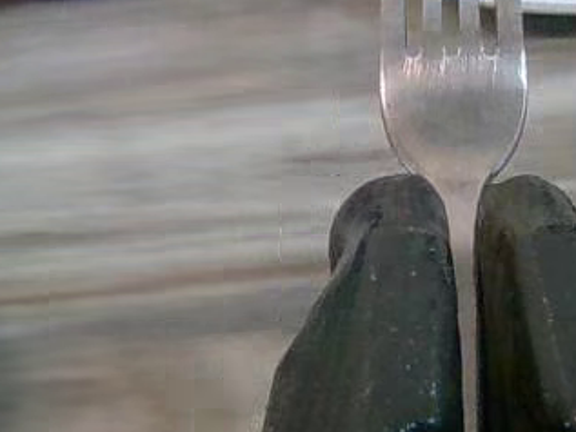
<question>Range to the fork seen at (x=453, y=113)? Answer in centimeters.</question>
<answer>11.0</answer>
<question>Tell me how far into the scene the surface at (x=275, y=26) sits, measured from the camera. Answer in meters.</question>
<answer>0.451</answer>
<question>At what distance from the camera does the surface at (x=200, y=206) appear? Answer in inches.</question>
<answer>11.2</answer>
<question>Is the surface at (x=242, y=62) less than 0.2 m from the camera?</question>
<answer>no</answer>
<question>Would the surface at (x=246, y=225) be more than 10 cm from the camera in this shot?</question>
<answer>yes</answer>
